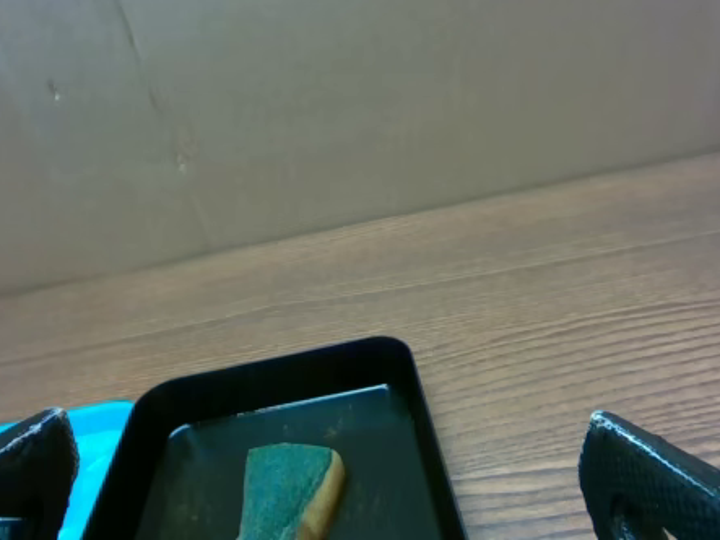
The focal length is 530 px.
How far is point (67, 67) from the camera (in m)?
0.54
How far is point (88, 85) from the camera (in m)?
0.55
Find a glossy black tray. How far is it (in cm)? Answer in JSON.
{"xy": [281, 376], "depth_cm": 36.2}
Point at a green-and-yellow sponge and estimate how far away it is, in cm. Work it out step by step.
Pixel: (290, 488)
Opposite edges: (244, 489), (338, 498)
Size in pixels = √((338 - 244)² + (498 - 489)²) = 94 px
True size ≈ 5.1 cm
Depth = focal length × true size / size in pixels = 530 × 5.1 / 94 = 28.8 cm
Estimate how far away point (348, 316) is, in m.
0.46
